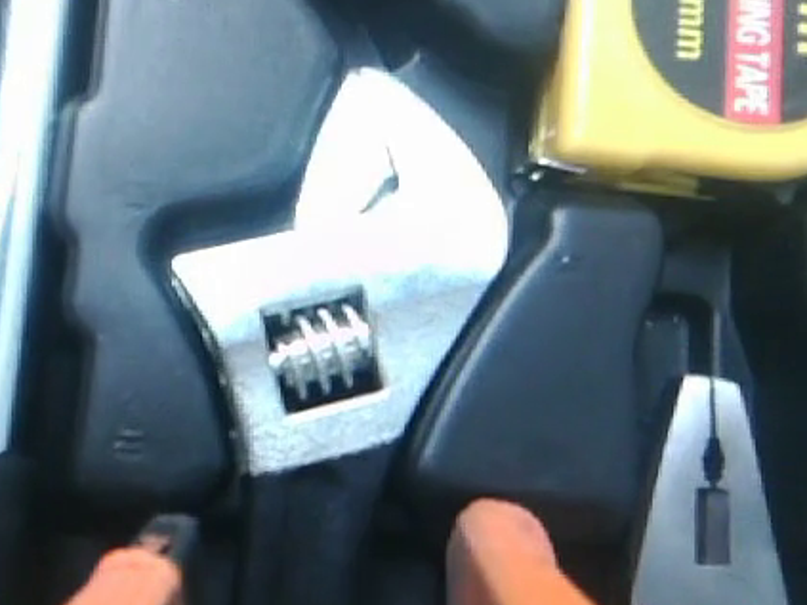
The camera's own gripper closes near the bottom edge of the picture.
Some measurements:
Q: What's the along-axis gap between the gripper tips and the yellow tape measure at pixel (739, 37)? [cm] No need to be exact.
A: Looks like 5 cm.
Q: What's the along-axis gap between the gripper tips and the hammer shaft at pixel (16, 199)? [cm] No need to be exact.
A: Looks like 3 cm.
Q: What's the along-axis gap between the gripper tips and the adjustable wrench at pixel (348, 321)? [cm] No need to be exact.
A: Looks like 3 cm.
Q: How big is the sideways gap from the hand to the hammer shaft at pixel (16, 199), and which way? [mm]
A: It's 45 mm to the left.
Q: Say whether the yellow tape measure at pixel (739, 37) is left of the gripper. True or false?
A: False.
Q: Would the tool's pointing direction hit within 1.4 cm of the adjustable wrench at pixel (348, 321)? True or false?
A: False.
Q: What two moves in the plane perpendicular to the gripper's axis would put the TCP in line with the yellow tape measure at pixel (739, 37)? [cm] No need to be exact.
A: The gripper should go 6 cm to the right and 6 cm up.
